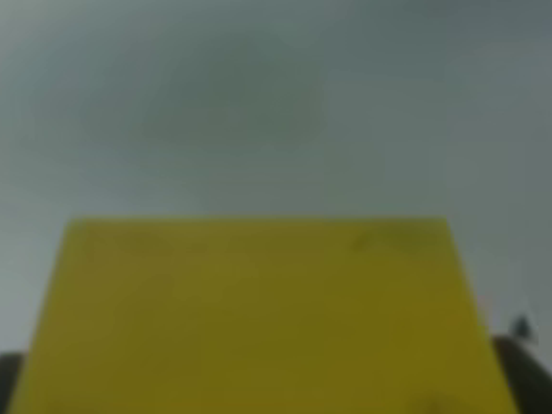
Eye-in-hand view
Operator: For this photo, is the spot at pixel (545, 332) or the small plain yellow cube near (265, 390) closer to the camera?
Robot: the small plain yellow cube near (265, 390)
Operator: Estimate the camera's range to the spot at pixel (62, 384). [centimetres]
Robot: 10.4 cm
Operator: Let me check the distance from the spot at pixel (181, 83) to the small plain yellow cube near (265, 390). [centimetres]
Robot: 7.2 cm
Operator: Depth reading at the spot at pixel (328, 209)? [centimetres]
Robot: 17.9 cm
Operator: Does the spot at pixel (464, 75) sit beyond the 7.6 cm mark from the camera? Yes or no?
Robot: yes
